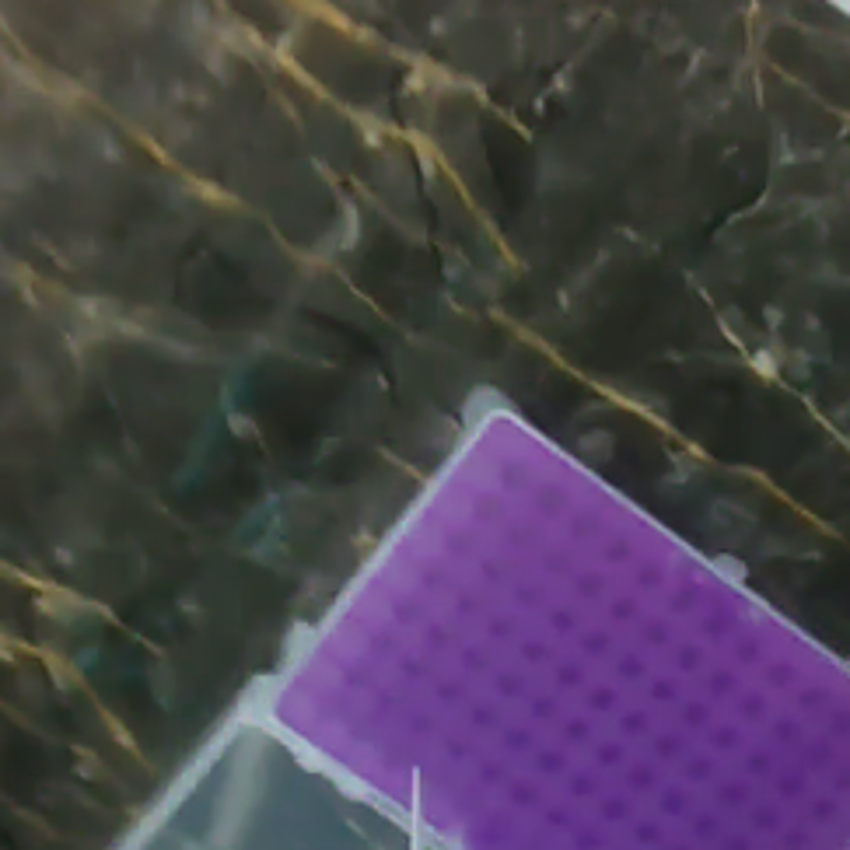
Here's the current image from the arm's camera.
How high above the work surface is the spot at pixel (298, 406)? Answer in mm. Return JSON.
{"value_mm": 0}
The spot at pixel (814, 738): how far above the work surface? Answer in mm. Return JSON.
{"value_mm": 44}
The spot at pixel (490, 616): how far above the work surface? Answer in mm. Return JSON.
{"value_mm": 44}
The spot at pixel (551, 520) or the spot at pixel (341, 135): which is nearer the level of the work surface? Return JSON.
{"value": "spot at pixel (341, 135)"}
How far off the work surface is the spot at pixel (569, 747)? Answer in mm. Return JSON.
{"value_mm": 44}
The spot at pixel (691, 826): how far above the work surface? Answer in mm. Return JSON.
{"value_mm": 44}
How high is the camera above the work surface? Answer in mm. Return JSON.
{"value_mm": 358}
